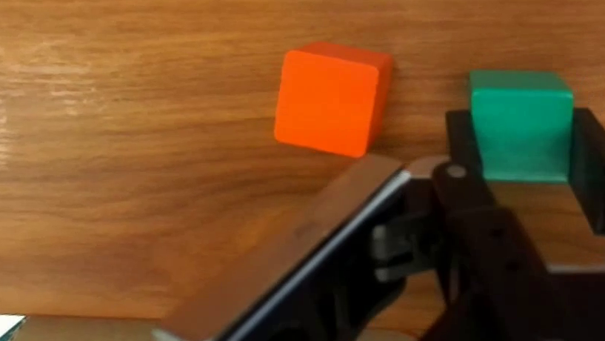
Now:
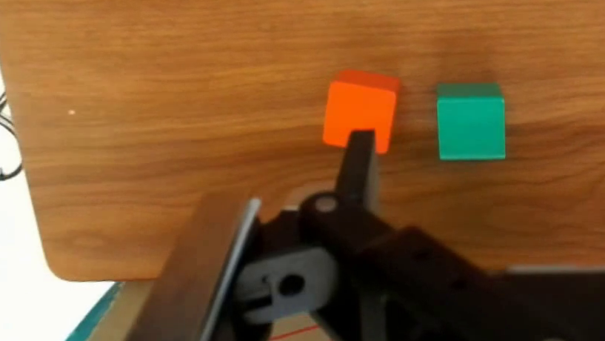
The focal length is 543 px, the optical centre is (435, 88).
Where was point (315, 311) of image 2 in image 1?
on the gripper
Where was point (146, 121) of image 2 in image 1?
[53, 104]
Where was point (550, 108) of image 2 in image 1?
[601, 108]
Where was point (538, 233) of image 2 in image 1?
hidden
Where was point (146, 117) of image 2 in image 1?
[53, 99]
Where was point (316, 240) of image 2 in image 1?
on the gripper
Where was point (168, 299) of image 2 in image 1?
on the gripper
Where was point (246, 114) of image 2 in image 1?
[182, 100]
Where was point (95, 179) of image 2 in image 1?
out of view
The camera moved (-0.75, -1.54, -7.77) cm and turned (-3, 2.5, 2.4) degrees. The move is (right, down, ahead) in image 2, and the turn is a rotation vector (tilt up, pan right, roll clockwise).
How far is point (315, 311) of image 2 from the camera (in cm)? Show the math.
Same point in image 1: it moves with the camera, so can't triangulate
Depth ~ 11.4 cm
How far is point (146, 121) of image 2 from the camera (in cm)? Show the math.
Same point in image 1: (53, 104)
Lens distortion: small
Corrected for the turn = (53, 104) rotated by (3, -2.5, -2.4) degrees = (17, 93)
Parallax in x = 17 - 146 = -129 px
Pixels from centre = 17 - 435 = -418 px
Depth = (focal length * move right - pixels from centre * move ahead) / parallax = (543 * (-0.75) - (-418) * (-7.77)) / (-129) = (-407.25 - 3247.86) / (-129) = -3655.11 / (-129) = 28.3 cm
